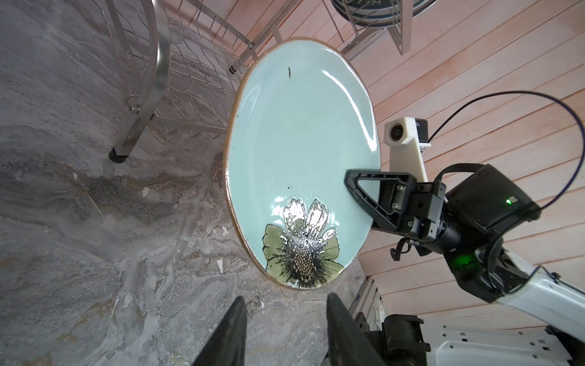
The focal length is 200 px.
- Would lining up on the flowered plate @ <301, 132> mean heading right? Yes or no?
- Yes
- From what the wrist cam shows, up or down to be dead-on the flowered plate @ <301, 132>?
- The gripper should go up.
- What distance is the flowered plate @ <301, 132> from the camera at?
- Maybe 7.3 in.
